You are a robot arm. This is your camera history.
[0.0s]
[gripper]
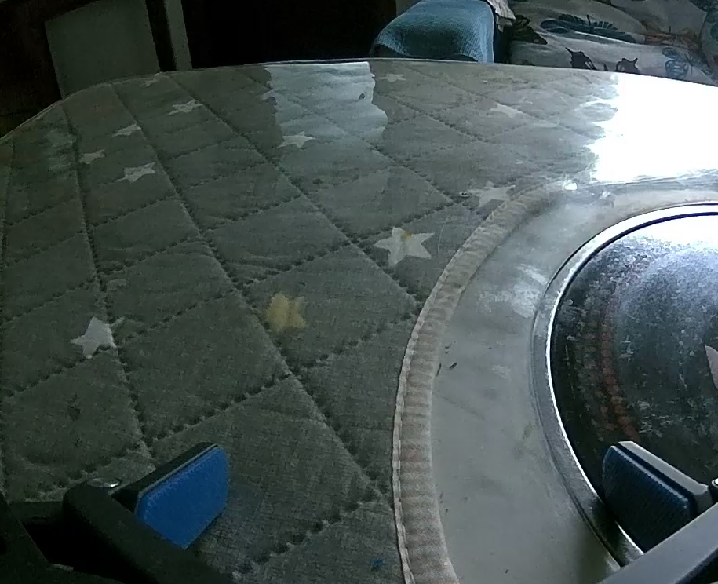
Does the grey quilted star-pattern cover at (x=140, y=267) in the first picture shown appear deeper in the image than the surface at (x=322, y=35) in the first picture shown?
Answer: No
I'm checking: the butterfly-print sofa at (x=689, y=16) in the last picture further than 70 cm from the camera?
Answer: Yes
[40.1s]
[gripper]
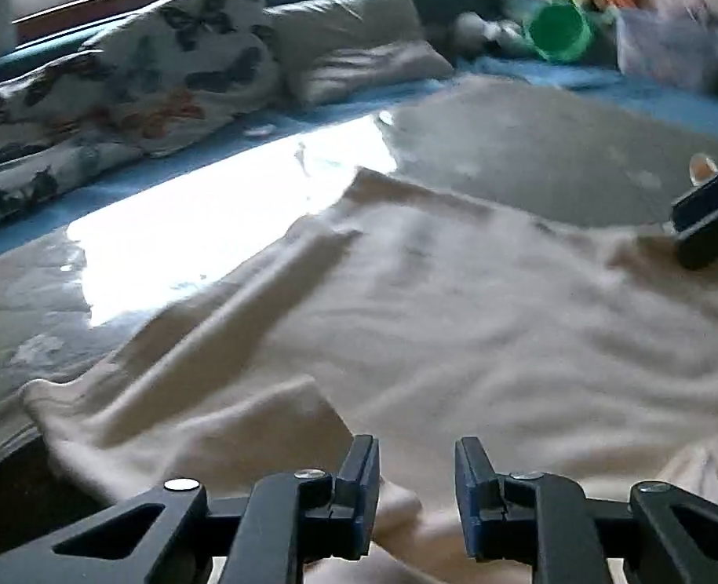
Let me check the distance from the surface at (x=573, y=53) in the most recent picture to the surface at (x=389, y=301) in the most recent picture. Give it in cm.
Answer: 193.9 cm
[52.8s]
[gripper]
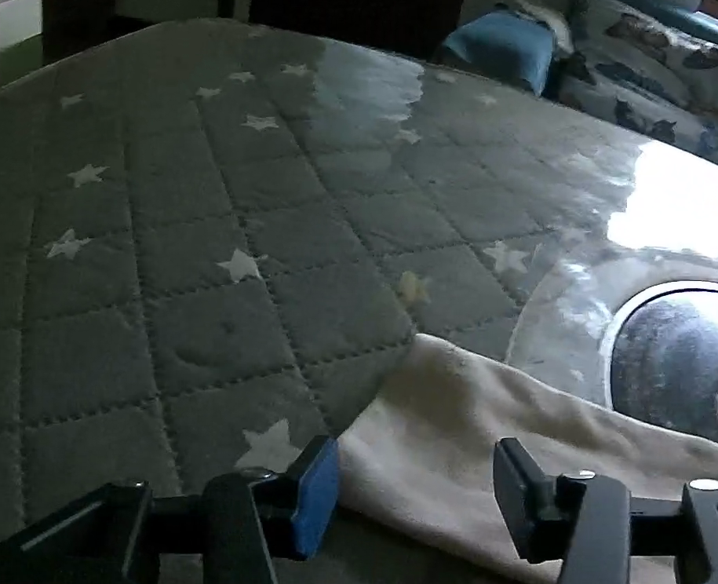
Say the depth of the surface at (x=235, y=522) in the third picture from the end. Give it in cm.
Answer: 14.6 cm
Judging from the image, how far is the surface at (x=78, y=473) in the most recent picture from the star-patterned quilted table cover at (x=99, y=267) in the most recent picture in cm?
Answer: 10.8 cm
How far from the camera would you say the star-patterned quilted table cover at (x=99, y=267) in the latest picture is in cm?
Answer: 24.6 cm
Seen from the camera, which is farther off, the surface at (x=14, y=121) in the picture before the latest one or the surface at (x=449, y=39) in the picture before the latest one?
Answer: The surface at (x=449, y=39) in the picture before the latest one
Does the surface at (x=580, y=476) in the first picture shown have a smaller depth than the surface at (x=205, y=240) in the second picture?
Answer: Yes
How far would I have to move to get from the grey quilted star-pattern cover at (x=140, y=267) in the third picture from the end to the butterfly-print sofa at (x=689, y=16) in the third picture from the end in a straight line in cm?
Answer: 166.4 cm
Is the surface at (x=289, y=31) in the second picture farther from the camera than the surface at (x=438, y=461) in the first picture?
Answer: Yes
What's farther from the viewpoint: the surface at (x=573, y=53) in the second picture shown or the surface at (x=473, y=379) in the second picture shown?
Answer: The surface at (x=573, y=53) in the second picture shown
